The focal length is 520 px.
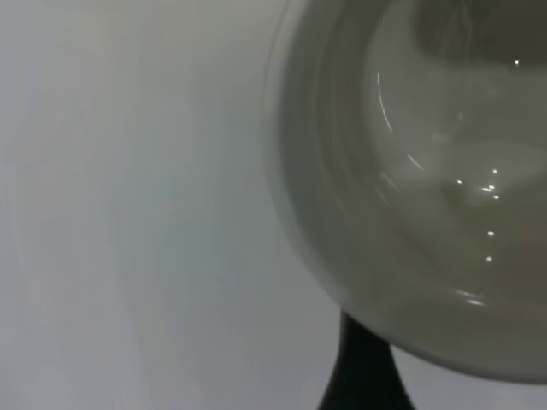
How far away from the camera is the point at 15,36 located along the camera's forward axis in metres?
0.23

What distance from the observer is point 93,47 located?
0.714ft

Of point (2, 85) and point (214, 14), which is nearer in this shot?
point (214, 14)

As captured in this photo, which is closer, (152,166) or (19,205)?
(152,166)

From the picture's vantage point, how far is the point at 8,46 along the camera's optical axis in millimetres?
234

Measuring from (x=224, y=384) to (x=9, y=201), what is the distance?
0.464 feet

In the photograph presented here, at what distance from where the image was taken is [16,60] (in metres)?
0.23

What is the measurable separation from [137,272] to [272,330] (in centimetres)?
7.1

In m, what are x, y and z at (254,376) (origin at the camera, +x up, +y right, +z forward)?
(-0.078, -0.012, 0.248)

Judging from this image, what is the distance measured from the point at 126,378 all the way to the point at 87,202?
0.10m

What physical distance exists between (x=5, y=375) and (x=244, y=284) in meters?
0.18

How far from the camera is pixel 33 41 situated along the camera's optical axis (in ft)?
0.75

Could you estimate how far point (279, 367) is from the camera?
24.1 centimetres

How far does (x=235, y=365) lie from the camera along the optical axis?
9.85 inches

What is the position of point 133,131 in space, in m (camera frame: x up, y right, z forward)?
(0.034, -0.062, 0.225)

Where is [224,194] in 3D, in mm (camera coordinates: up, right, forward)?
(7, -23, 220)

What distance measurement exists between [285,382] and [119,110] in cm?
14.2

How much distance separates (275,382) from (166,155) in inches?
4.54

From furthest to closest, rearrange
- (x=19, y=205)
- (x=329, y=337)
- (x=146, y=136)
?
1. (x=19, y=205)
2. (x=146, y=136)
3. (x=329, y=337)

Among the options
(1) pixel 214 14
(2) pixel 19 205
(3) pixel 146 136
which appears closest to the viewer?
(1) pixel 214 14

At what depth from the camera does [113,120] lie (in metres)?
0.23

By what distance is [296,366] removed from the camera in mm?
237

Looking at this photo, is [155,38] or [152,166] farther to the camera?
[152,166]
